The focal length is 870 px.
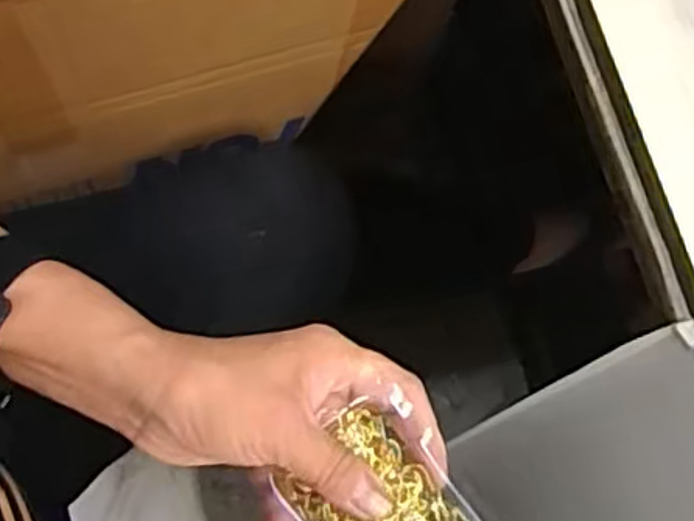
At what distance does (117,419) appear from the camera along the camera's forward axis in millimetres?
359

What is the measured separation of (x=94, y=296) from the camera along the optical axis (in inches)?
13.96

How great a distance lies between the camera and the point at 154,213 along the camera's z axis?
0.568m

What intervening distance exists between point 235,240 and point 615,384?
0.878ft

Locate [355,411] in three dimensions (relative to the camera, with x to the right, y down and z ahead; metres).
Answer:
(0.003, 0.064, 0.378)

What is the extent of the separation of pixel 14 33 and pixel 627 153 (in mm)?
321

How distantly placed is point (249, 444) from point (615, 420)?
177 mm

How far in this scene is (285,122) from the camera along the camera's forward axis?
680mm

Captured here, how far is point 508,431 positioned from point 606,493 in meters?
0.053

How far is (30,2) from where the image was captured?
16.88 inches

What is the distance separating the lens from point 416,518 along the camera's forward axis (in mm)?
373

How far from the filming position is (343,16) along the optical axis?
55.9 cm

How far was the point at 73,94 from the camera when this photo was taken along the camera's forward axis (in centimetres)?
54.1

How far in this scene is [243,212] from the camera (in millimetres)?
578

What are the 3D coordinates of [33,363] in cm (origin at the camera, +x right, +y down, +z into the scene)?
(-13.2, 4.3, 35.7)

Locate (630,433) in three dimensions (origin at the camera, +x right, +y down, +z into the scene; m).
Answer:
(0.127, 0.078, 0.415)
